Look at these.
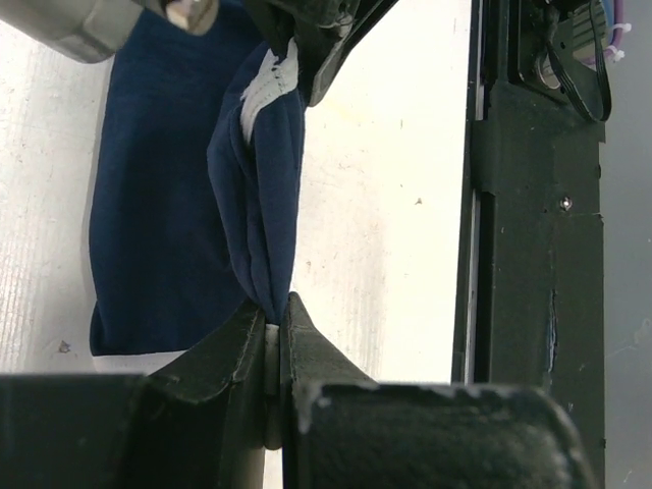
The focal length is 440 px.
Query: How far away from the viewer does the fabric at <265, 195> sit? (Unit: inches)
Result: 5.1
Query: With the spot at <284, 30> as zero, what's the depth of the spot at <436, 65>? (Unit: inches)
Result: 6.3
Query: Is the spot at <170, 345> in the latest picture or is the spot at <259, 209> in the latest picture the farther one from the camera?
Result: spot at <170, 345> in the latest picture
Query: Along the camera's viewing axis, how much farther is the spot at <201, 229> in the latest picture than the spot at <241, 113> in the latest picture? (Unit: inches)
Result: 2.3
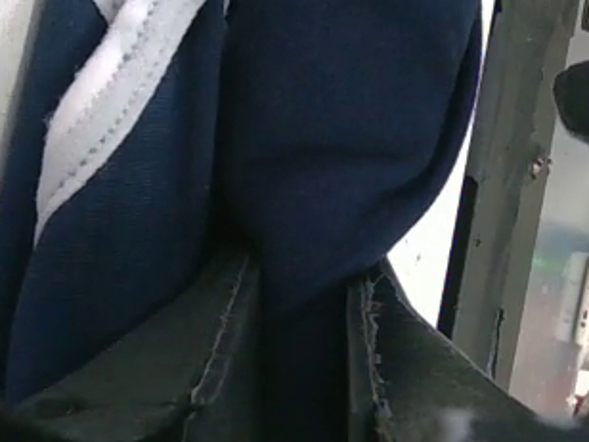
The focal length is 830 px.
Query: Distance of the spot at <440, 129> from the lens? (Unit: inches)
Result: 5.0
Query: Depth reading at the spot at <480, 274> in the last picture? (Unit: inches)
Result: 13.8
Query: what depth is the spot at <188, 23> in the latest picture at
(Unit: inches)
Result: 4.2
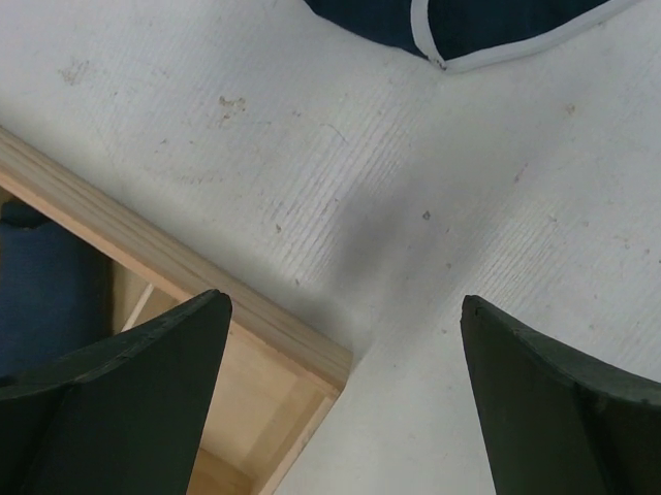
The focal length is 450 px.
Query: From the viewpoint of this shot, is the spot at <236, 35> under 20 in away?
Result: yep
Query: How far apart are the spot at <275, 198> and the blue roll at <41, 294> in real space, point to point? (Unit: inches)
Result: 5.3
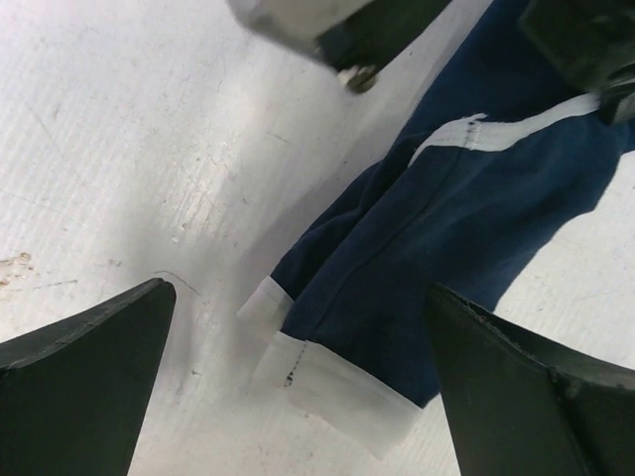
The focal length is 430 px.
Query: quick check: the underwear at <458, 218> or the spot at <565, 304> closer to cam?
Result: underwear at <458, 218>
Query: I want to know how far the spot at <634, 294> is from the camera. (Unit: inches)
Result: 7.7
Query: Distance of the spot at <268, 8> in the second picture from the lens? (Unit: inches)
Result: 4.7
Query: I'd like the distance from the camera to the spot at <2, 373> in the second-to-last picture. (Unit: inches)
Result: 9.6
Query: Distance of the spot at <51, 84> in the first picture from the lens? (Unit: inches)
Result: 7.1
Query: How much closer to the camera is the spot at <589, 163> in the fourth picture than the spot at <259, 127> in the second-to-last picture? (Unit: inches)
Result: 3.6
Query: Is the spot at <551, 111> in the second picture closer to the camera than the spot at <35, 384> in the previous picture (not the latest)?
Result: nope
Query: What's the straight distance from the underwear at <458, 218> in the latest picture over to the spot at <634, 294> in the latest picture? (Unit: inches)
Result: 4.3
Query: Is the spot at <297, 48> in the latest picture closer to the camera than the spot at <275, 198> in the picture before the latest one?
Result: yep
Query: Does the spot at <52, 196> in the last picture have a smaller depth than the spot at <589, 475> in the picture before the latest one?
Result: nope
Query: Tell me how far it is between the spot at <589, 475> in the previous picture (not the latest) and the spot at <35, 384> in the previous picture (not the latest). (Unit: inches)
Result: 3.4
